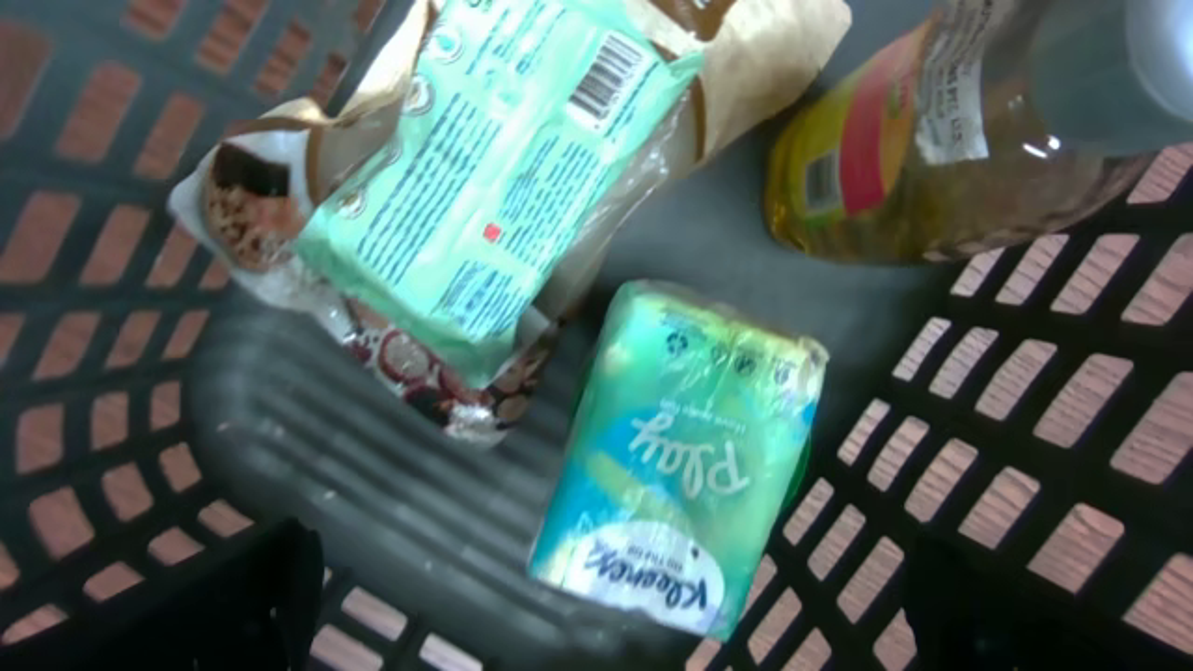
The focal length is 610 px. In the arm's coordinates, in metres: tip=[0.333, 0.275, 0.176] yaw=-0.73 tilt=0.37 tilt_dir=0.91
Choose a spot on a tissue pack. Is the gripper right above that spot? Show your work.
Tissue pack: at (681, 457)
Spot straight below the gripper: (598, 485)
Offset right in the image ≈ 0.017 m
Offset up in the image ≈ 0.006 m
Image right, in the arm's axes = (cos(yaw), sin(yaw)) = (cos(-0.73), sin(-0.73)) = (0.745, -0.667)
Image up, in the arm's axes = (-sin(yaw), cos(yaw)) = (0.667, 0.745)
Move = offset right × image right + offset up × image up = 0.017 × (0.745, -0.667) + 0.006 × (0.667, 0.745) = (0.017, -0.007) m
Goal = tip + move = (0.333, 0.275) + (0.017, -0.007) = (0.350, 0.268) m
Distance to move = √(0.017² + (-0.007)²) = 0.018 m
Lined up (within 0.02 m)? 0.018 < 0.02, so yes
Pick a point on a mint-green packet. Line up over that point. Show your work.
Mint-green packet: at (504, 178)
Spot straight below the gripper: (598, 485)
Offset right in the image ≈ -0.032 m
Offset up in the image ≈ 0.075 m
Image right, in the arm's axes = (cos(yaw), sin(yaw)) = (cos(-0.73), sin(-0.73)) = (0.745, -0.667)
Image up, in the arm's axes = (-sin(yaw), cos(yaw)) = (0.667, 0.745)
Move = offset right × image right + offset up × image up = -0.032 × (0.745, -0.667) + 0.075 × (0.667, 0.745) = (0.026, 0.077) m
Goal = tip + move = (0.333, 0.275) + (0.026, 0.077) = (0.359, 0.352) m
Distance to move = √(0.026² + 0.077²) = 0.081 m
Lined up before moving (within 0.02 m)? 0.081 ≥ 0.02, so no
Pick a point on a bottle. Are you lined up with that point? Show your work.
Bottle: at (912, 138)
Spot straight below the gripper: (598, 485)
Offset right in the image ≈ 0.066 m
Offset up in the image ≈ 0.074 m
Image right, in the arm's axes = (cos(yaw), sin(yaw)) = (cos(-0.73), sin(-0.73)) = (0.745, -0.667)
Image up, in the arm's axes = (-sin(yaw), cos(yaw)) = (0.667, 0.745)
Move = offset right × image right + offset up × image up = 0.066 × (0.745, -0.667) + 0.074 × (0.667, 0.745) = (0.099, 0.011) m
Goal = tip + move = (0.333, 0.275) + (0.099, 0.011) = (0.432, 0.286) m
Distance to move = √(0.099² + 0.011²) = 0.100 m
Lined up (within 0.02 m)? 0.100 ≥ 0.02, so no
